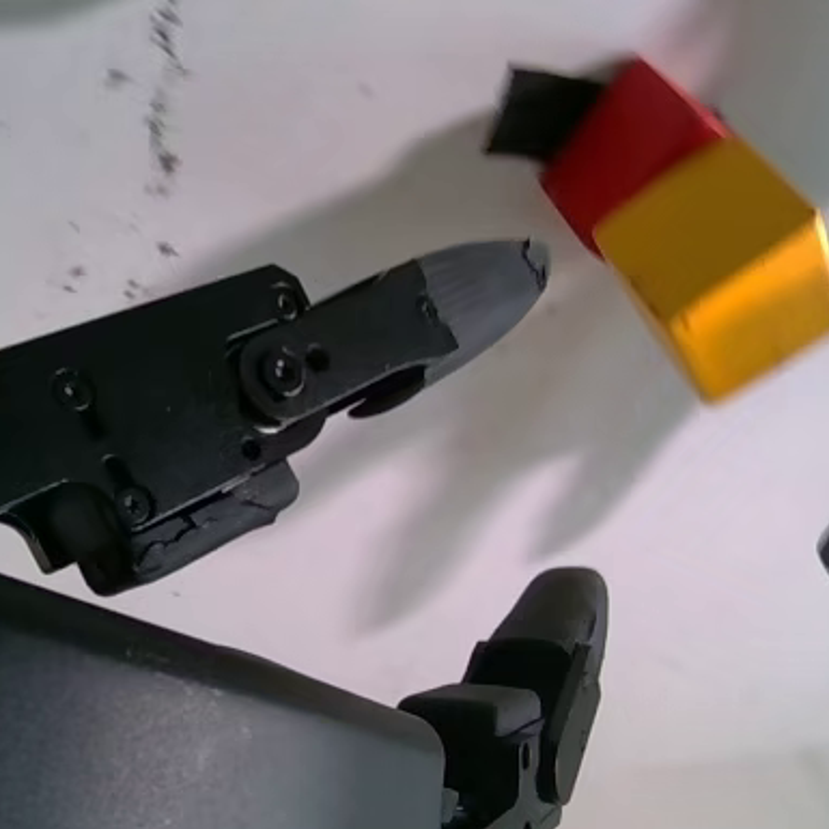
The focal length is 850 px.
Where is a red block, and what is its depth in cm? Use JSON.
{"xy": [644, 128], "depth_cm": 25.2}
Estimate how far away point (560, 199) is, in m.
0.278
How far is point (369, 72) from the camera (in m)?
0.254
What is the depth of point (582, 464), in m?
0.426
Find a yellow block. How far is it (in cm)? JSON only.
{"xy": [722, 253], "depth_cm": 22.6}
